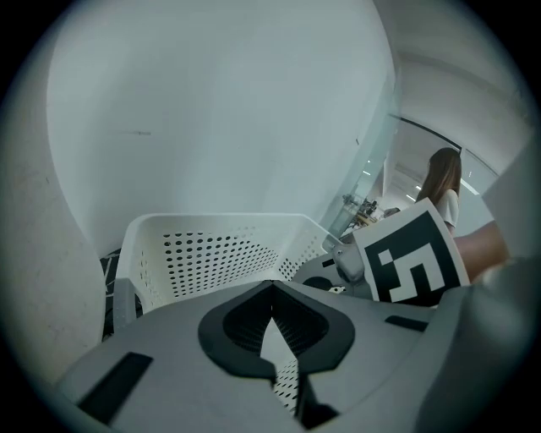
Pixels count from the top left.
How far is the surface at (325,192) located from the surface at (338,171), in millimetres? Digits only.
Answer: 174
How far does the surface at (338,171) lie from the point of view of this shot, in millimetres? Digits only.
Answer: 769
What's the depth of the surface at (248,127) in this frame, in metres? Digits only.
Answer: 0.321
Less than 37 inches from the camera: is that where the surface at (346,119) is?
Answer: yes
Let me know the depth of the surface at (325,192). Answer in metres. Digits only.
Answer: 0.802
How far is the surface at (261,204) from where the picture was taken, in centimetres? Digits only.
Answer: 52.0
